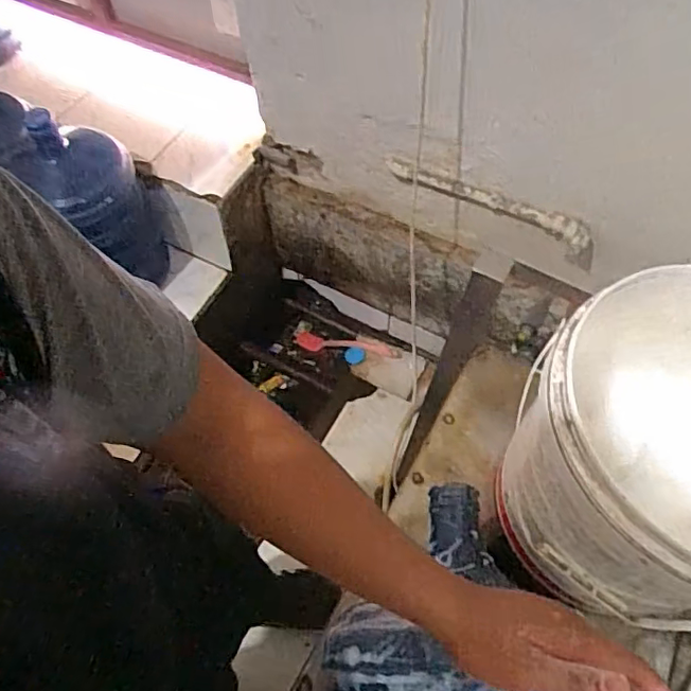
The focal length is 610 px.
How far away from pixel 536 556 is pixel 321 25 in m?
0.999

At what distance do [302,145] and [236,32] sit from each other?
276 millimetres

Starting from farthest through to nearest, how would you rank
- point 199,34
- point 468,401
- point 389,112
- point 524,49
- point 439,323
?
point 439,323, point 199,34, point 389,112, point 524,49, point 468,401

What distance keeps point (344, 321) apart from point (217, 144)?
1.964 ft

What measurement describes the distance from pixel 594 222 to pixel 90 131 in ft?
3.302

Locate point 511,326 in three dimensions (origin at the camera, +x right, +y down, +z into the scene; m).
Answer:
(0.390, -0.044, 1.426)

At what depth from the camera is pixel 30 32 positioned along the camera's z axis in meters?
1.531

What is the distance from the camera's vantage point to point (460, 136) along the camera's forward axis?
1.124 m

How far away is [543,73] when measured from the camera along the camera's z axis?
977mm

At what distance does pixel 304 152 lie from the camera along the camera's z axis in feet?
4.356

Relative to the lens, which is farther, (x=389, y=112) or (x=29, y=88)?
(x=29, y=88)

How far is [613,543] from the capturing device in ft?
1.726

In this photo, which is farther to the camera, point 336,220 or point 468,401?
point 336,220

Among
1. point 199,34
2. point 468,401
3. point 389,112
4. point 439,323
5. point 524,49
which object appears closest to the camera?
point 468,401

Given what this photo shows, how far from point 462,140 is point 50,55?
3.676 ft

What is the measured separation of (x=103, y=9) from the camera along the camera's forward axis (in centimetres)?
144.2

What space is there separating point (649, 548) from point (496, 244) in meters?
0.869

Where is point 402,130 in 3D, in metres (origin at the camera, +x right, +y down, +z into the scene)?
(0.110, -0.416, 1.175)

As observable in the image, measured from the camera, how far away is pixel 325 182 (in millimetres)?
1360

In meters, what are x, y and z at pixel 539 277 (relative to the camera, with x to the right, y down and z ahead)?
(0.237, -0.083, 0.738)

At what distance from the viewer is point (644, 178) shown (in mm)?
1039

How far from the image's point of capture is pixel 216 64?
138.5 cm

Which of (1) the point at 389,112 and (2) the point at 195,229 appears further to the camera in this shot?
(2) the point at 195,229
